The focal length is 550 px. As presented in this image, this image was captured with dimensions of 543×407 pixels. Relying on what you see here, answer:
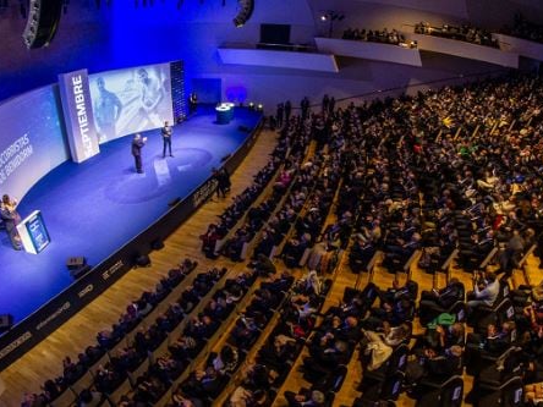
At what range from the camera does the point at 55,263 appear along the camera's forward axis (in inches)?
454

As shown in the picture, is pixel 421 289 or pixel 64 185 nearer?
pixel 421 289

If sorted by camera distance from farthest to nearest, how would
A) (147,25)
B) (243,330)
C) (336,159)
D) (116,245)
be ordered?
(147,25) → (336,159) → (116,245) → (243,330)

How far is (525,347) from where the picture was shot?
7397 mm

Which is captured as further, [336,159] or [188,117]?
[188,117]

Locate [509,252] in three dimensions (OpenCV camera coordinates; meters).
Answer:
(4.34, 0.90, 9.61)

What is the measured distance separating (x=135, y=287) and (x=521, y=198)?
27.6 feet

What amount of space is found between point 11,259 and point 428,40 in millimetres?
17684

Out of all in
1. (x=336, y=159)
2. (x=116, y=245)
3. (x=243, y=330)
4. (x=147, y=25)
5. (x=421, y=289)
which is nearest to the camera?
(x=243, y=330)

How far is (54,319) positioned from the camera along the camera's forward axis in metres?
9.72

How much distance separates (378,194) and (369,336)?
502 cm

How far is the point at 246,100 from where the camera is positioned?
83.4ft

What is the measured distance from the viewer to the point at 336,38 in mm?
23599

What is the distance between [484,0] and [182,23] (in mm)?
12974

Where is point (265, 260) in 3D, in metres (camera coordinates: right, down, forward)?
(-0.08, 1.08, 10.54)

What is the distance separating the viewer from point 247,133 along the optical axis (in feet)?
67.7

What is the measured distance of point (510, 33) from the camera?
21.9 meters

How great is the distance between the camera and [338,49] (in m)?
23.1

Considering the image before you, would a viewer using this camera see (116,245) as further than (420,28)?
No

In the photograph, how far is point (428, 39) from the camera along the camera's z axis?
882 inches

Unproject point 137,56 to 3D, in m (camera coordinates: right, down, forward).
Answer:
(-4.82, -5.38, 21.14)

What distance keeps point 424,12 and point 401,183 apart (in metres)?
13.8

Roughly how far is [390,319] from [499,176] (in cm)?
655
